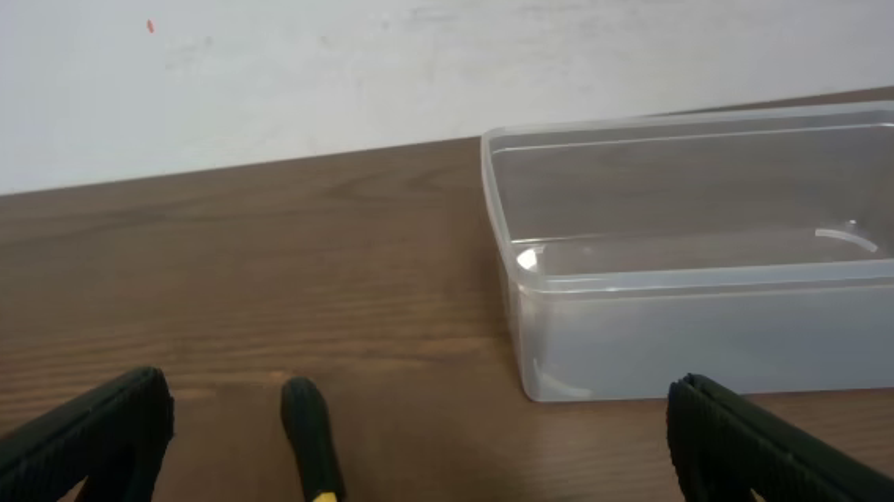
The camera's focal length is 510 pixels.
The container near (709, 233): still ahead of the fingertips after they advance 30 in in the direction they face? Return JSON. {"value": false}
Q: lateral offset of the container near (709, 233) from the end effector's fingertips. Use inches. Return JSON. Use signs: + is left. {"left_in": -9.2}
